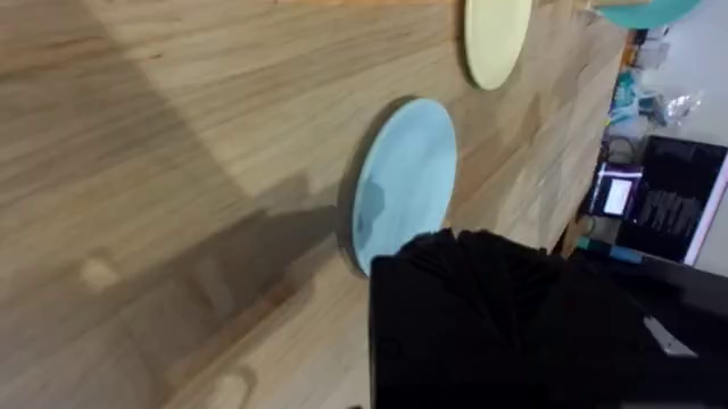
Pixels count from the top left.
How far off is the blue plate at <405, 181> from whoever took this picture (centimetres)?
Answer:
25.4 centimetres.
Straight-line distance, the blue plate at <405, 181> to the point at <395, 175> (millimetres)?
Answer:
14 millimetres.
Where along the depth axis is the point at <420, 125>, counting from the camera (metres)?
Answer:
0.247 metres.
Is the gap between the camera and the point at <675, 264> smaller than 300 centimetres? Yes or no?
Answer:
Yes.
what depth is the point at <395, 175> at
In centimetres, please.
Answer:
24.3 centimetres.
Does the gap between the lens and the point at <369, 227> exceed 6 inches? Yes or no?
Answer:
Yes.
